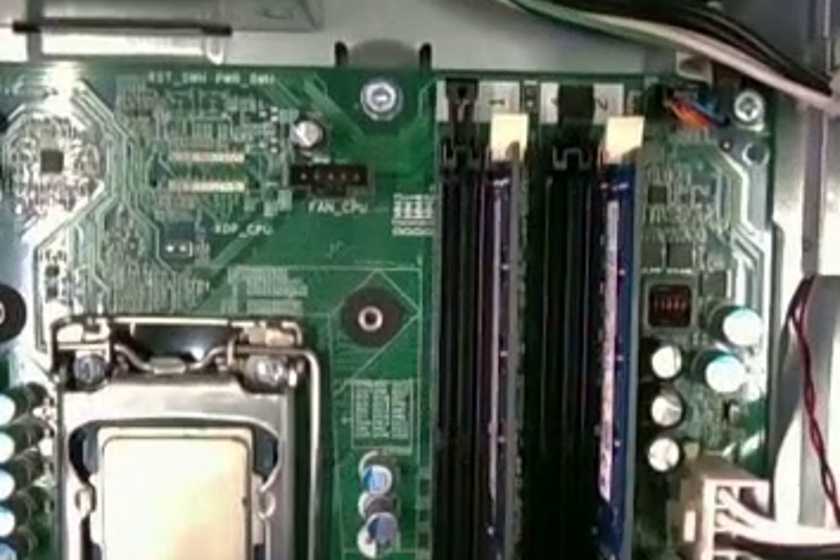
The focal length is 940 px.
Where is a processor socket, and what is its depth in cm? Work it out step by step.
Location: (181, 501)
Opposite edges: (98, 510), (250, 510)
Span in the image = 250 - 98 = 152 px
True span: about 3.0 cm
Distance = focal length * true span / span in the image = 940 * 3.0 / 152 = 18.6 cm
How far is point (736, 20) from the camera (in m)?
0.197
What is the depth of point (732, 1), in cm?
19.7
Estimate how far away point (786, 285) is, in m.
0.199
